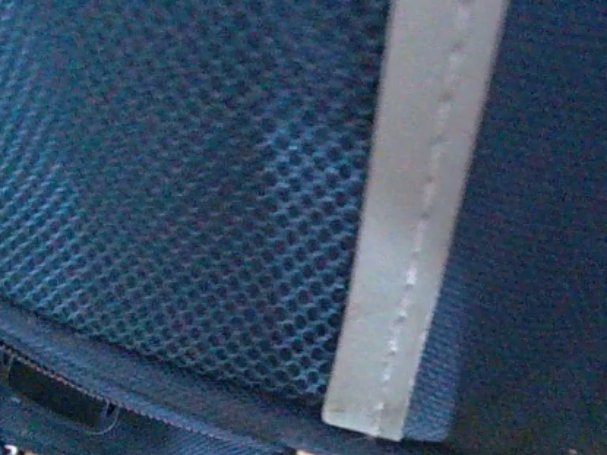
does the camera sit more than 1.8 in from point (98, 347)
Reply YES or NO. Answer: YES.
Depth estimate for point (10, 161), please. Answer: Maybe 9 cm.
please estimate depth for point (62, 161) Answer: Roughly 8 cm.
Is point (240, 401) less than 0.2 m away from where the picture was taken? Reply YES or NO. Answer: YES.
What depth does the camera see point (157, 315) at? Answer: Maybe 9 cm.
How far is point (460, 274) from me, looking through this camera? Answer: Somewhere near 7 cm.
